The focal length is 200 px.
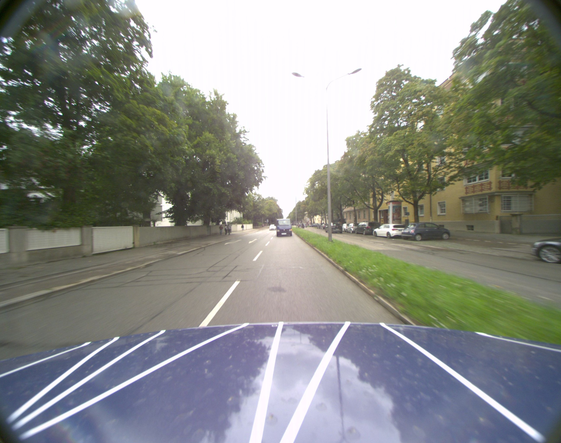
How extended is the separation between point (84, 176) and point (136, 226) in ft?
16.8

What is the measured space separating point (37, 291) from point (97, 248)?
6.18m

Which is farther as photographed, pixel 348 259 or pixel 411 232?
pixel 411 232

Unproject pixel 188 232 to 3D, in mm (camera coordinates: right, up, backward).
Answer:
(-9965, -915, -21076)

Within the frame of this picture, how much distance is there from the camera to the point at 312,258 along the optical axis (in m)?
9.18

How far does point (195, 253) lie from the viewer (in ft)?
42.0

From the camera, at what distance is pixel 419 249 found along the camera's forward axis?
12.0 meters

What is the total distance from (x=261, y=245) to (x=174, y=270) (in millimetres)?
7492

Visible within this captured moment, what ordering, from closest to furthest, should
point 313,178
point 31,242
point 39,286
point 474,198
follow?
point 39,286 < point 31,242 < point 474,198 < point 313,178

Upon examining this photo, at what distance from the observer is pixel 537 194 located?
60.0 feet

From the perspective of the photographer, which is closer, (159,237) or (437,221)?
(159,237)

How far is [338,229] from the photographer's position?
27.1 meters

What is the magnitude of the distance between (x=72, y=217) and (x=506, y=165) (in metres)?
20.8

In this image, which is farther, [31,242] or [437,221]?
[437,221]

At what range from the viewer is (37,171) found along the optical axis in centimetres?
739

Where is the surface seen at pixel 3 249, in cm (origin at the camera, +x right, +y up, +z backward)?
(-1031, -96, -729)

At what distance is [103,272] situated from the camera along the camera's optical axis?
795 cm

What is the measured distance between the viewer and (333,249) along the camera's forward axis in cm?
931

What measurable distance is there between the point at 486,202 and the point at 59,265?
32254mm

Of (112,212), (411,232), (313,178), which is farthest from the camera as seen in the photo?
(313,178)

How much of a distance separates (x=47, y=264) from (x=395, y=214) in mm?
27082

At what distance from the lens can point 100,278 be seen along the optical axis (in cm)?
710

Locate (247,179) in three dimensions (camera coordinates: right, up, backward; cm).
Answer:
(-372, 480, -2149)
